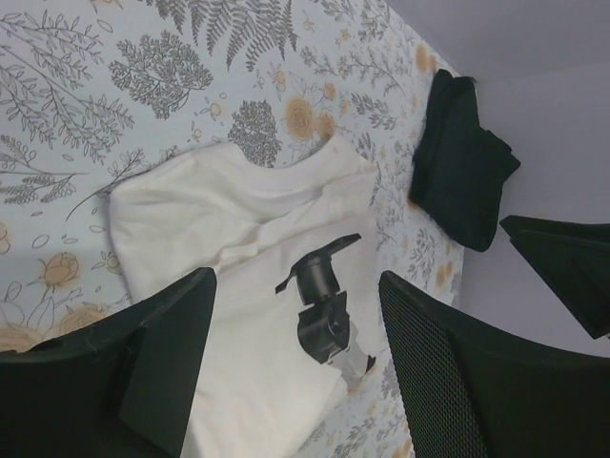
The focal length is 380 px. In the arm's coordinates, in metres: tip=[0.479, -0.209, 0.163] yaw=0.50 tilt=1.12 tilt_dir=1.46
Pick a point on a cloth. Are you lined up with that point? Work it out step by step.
Cloth: at (211, 209)
Spot straight below the gripper: (127, 252)
Error right in the picture ~ 0.065 m
Error up in the picture ~ 0.029 m
Picture right, in the arm's axes = (cos(yaw), sin(yaw)) = (cos(0.50), sin(0.50)) = (0.878, 0.479)
Picture up, in the arm's axes = (-sin(yaw), cos(yaw)) = (-0.479, 0.878)
Move = error right * picture right + error up * picture up = 0.065 * (0.878, 0.479) + 0.029 * (-0.479, 0.878) = (0.043, 0.057) m
New position = tip + move = (0.479, -0.209) + (0.043, 0.057) = (0.522, -0.152) m
Length of the move = sqrt(0.043**2 + 0.057**2) = 0.071 m
Lined up (within 0.02 m)? 0.071 >= 0.02, so no
